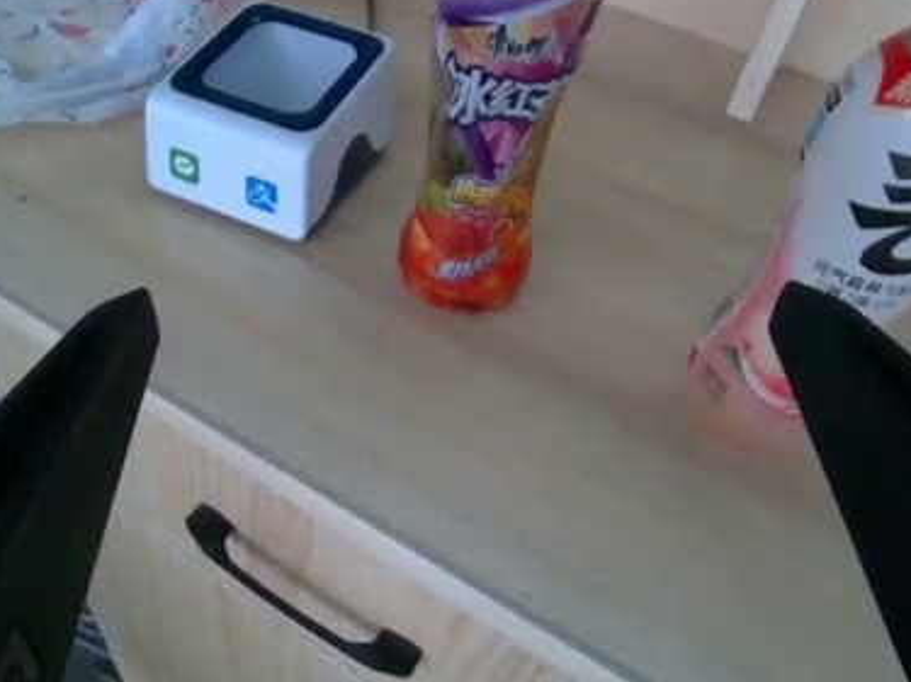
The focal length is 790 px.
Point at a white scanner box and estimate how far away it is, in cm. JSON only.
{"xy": [273, 110], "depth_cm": 38.5}
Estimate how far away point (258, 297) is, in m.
0.39
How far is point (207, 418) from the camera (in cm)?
33.9
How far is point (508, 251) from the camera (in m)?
0.36
